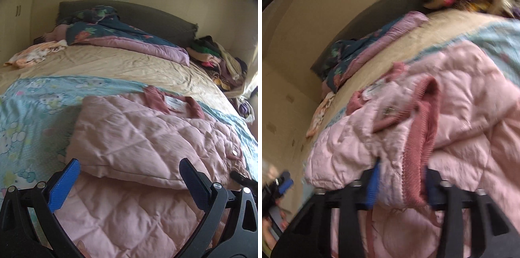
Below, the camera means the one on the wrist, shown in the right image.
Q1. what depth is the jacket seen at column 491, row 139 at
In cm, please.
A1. approx. 9.8 centimetres

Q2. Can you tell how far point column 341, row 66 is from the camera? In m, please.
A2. approx. 1.049 metres

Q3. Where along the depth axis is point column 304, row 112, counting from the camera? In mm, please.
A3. approx. 2057 millimetres

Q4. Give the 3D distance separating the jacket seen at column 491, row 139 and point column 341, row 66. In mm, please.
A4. approx. 1309 millimetres

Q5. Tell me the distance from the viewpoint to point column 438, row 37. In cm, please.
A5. approx. 38.4 centimetres

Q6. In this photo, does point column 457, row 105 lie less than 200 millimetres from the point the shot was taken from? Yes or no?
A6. yes

